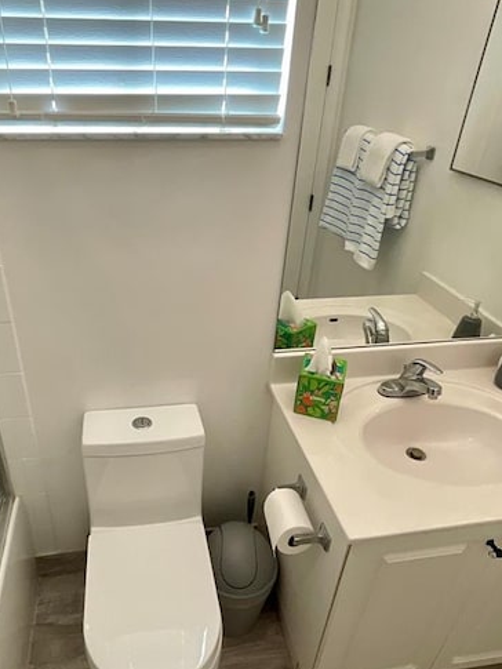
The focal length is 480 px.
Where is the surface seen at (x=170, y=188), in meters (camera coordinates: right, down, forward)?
(-0.20, -0.34, 1.11)

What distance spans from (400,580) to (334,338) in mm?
641

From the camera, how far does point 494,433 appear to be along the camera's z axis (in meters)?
1.42

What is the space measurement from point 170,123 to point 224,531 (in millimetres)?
1179

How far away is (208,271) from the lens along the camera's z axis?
1.25 m

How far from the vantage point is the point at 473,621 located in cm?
129

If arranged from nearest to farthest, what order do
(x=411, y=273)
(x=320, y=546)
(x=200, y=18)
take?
(x=200, y=18) < (x=320, y=546) < (x=411, y=273)

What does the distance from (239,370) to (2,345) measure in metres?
0.66

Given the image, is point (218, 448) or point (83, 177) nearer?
point (83, 177)

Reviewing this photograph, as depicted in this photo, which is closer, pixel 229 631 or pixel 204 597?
pixel 204 597

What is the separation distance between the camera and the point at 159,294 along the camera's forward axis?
1.24 m

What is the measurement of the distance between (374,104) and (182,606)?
1.31m

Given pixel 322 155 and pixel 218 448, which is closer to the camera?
pixel 322 155

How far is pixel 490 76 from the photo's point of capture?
130 cm

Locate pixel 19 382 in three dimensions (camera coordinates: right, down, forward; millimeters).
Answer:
(-644, 134, 1254)

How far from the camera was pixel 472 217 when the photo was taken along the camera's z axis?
4.74ft

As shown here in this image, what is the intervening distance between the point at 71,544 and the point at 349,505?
42.4 inches

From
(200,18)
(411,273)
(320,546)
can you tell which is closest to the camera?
(200,18)

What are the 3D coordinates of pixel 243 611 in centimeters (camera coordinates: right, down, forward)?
(-3, 83, 143)

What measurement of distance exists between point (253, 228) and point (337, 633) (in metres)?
1.01

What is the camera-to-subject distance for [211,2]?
0.97 metres

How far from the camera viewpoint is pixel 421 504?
108 centimetres

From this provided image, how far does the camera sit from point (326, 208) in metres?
1.27
